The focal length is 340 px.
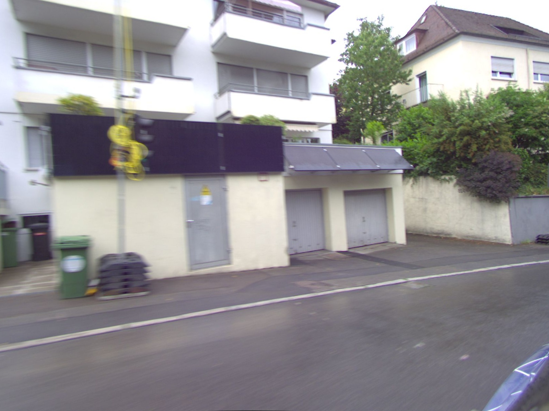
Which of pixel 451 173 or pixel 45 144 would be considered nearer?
pixel 45 144

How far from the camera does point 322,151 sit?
10862 mm

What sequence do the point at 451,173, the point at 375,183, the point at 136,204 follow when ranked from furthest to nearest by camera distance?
the point at 451,173 > the point at 375,183 > the point at 136,204

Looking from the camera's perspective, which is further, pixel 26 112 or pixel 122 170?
pixel 26 112

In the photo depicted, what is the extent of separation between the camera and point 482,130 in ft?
45.1

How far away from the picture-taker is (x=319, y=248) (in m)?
11.5

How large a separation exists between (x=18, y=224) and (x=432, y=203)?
1605cm

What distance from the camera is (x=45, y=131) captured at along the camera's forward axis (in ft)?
20.1

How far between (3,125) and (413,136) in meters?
17.5

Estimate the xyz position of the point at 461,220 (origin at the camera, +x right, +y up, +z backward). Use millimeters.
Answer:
(7826, -602, -14901)

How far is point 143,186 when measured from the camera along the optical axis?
22.9ft

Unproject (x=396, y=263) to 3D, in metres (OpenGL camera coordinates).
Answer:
(3.26, -1.50, -9.43)

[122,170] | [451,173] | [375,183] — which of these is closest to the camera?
[122,170]

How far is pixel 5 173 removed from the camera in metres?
9.20

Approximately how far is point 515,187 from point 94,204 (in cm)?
1424

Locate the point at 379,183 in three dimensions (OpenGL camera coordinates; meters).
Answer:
(3.78, 0.78, -12.63)

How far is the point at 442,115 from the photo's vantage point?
14.4 meters

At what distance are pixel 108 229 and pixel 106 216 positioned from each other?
9.8 inches

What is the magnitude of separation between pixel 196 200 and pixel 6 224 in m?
5.68

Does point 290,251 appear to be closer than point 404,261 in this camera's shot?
No

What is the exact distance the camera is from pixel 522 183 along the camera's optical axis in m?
13.1

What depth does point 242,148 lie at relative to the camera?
803 cm

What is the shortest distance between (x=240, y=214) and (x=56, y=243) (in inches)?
154
